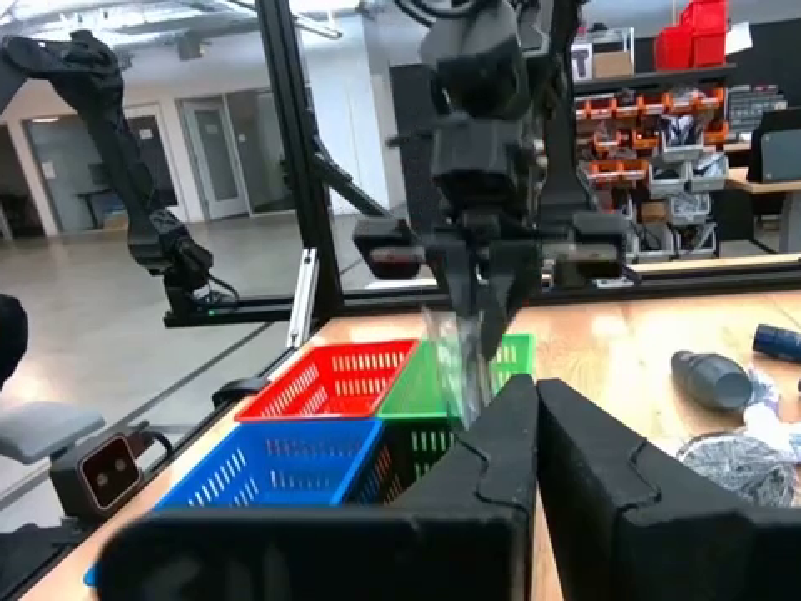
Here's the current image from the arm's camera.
Checking alignment with the green tray at 414,398: does the arm go left or right?

Left.

How big a vertical shift, in the gripper's frame, aims the gripper at the green tray at 414,398 in inches? No need to be exact.

Down by 7 in.

How far ahead, along the approach direction, is the green tray at 414,398 from the gripper fingers in inches? No need to be exact.

12 in.

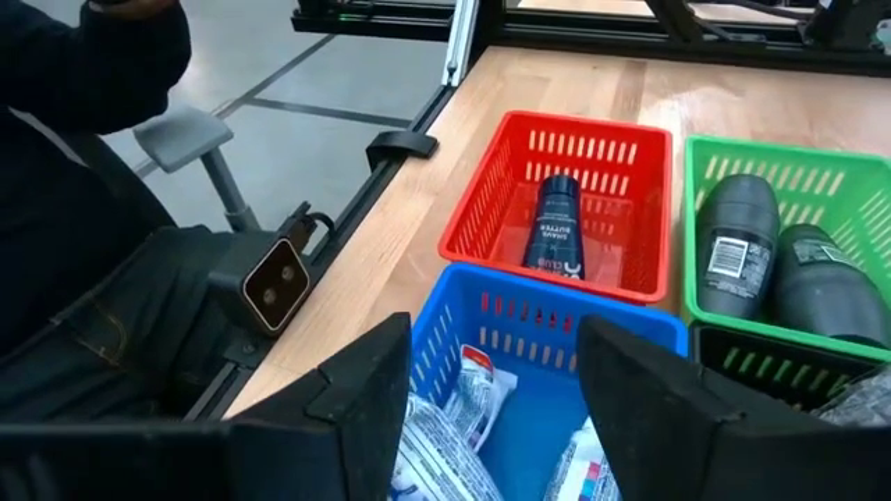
Checking alignment with the blue tray at 506,313: does the arm go left or right?

Right.

How far ahead, along the approach direction, is the red tray at 610,153 from the gripper fingers in inches? No need to be exact.

9 in.

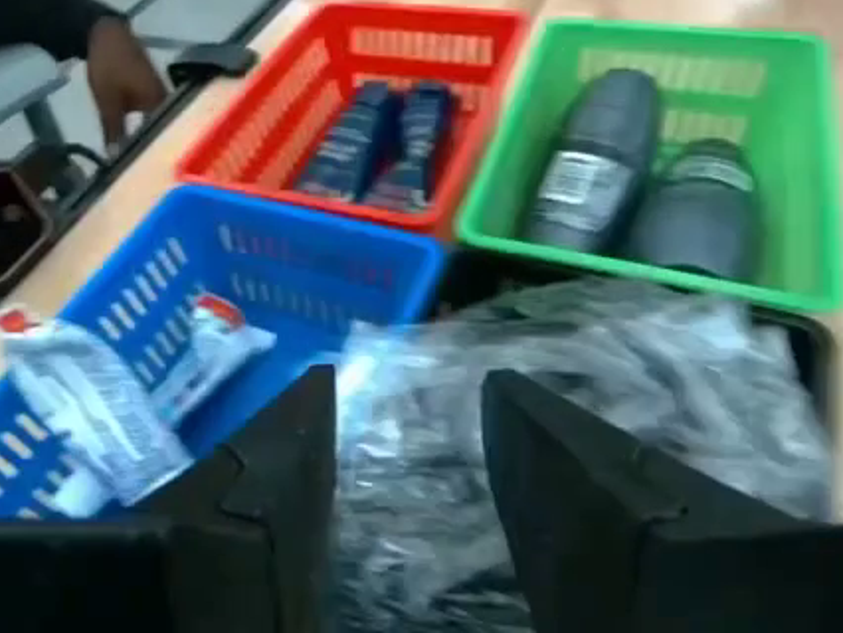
Checking alignment with the green tray at 747,80: does the arm go left or right?

Right.

How far ahead, along the approach direction, is the green tray at 747,80 from the gripper fingers in inches? No need to be exact.

8 in.

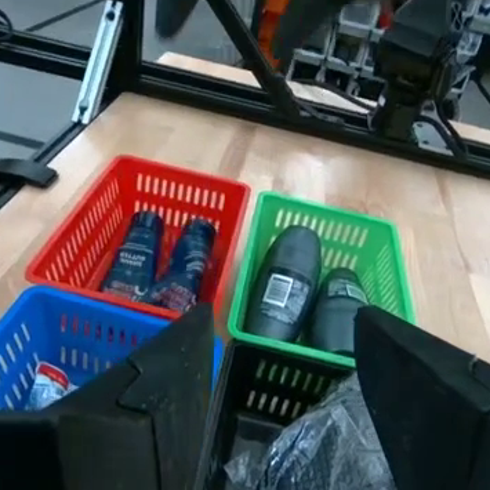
Checking alignment with the red tray at 140,185: does the arm go left or right?

Left.

How far ahead, along the approach direction, is the green tray at 360,239 from the gripper fingers in inches? No need to be exact.

10 in.

